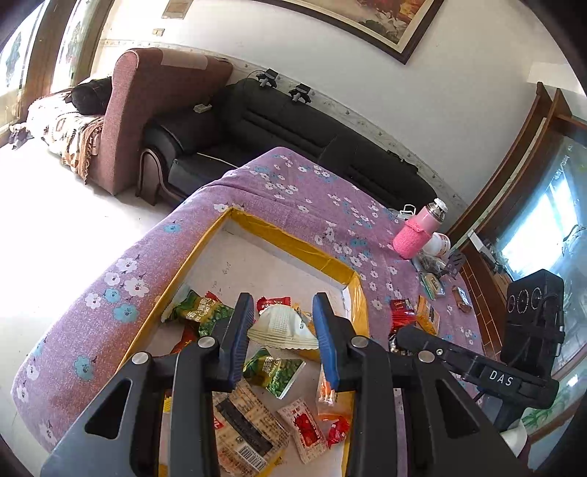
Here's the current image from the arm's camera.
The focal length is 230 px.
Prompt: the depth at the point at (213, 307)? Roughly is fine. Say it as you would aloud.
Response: twenty centimetres

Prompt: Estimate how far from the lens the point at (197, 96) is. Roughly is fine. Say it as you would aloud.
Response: one hundred twenty-four centimetres

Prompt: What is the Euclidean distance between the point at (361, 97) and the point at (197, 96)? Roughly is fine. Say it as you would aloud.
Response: one hundred nineteen centimetres

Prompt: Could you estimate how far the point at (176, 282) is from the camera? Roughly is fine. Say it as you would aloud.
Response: twenty centimetres

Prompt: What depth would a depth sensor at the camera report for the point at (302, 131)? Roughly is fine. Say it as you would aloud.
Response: one hundred forty-one centimetres

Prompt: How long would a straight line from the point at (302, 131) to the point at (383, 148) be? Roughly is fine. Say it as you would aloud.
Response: sixty-nine centimetres

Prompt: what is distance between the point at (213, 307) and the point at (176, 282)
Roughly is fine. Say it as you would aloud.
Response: four centimetres

